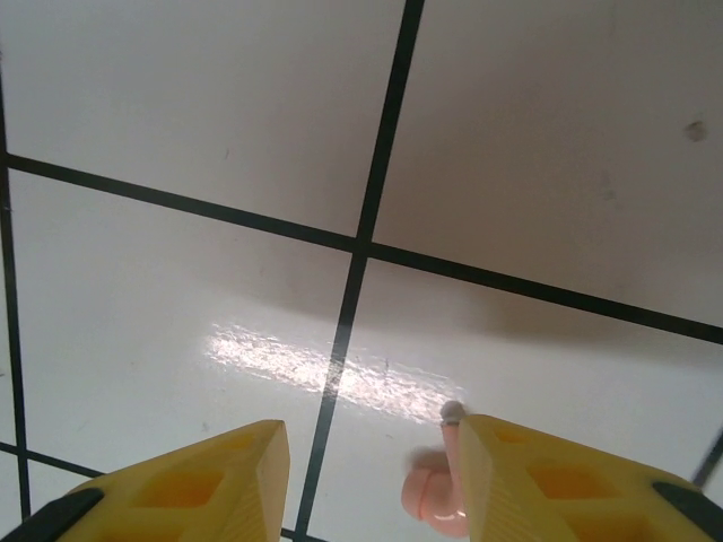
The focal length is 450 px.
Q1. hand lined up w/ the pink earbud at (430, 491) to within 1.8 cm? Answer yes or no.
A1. No

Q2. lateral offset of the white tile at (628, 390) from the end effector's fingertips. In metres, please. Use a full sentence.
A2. Taken left-right from the claw, the white tile at (628, 390) is located 0.065 m to the right.

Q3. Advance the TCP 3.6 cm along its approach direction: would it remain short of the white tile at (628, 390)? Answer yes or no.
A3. No

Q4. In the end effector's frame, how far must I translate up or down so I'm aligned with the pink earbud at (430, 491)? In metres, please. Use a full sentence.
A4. The TCP, moving up or down in the tool frame to center on the pink earbud at (430, 491), needs to go 0.035 m down.

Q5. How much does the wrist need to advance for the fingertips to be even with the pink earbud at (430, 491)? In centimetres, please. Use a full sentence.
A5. In the gripper's forward direction, the gap from the tips to the pink earbud at (430, 491) measures 1.4 cm.

